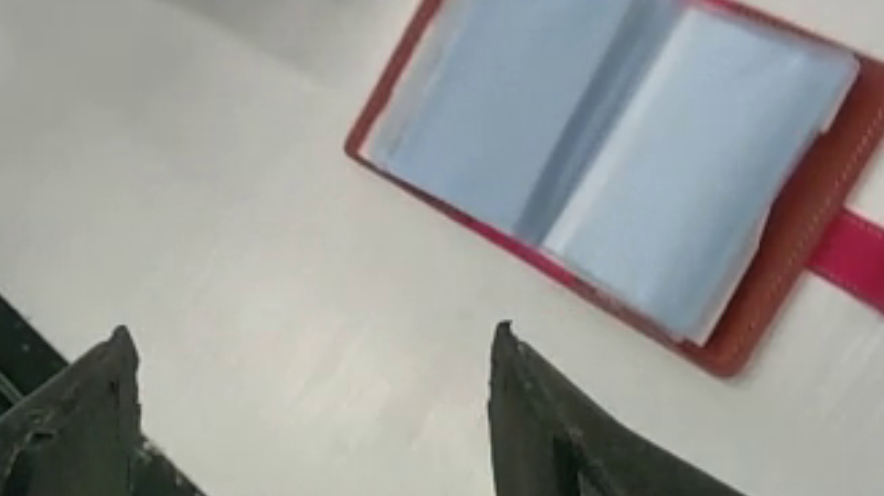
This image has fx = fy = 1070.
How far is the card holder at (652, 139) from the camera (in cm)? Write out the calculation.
Actual size ≈ 10.2 cm
Opposite edges: (591, 295), (751, 9)
Apparent size = √((751 - 591)² + (295 - 9)²) = 328 px
Distance from the camera = focal length · actual size / apparent size = 1070 · 10.2 / 328 = 33.3 cm
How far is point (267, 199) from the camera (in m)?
0.41
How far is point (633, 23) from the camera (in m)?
0.34
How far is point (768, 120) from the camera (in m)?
0.31
